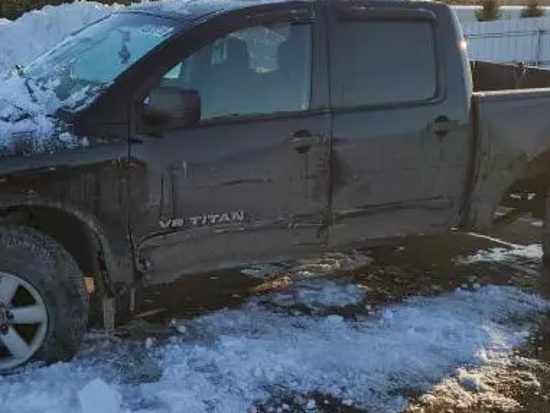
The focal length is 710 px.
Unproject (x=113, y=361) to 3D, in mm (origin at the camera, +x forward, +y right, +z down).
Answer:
(3748, -868, 833)

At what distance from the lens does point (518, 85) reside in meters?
6.66

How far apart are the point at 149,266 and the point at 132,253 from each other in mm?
129

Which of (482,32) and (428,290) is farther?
(482,32)

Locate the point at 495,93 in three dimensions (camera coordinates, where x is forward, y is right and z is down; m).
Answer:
(5.02, 1.51, -0.78)

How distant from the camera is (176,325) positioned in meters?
4.30

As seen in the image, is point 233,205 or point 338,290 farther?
point 338,290

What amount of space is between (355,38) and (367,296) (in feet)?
5.76

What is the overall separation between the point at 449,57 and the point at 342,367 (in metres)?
2.19

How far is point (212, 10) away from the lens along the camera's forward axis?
4098 mm

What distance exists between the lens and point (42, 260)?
11.4ft

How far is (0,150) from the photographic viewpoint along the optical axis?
131 inches

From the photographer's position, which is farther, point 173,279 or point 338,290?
point 338,290

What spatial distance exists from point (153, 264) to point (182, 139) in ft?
2.30

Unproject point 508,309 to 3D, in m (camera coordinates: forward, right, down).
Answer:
(4.86, 1.54, 0.68)

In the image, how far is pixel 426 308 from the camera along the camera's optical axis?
15.7 feet

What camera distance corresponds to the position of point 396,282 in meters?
5.32

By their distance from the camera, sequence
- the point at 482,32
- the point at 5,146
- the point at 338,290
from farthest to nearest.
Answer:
the point at 482,32 > the point at 338,290 > the point at 5,146

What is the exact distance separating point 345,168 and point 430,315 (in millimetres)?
1144

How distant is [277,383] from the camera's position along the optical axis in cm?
365

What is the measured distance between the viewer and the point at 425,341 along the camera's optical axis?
4.27 m

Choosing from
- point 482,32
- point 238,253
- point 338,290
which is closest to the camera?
point 238,253

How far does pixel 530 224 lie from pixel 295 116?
4.06 meters
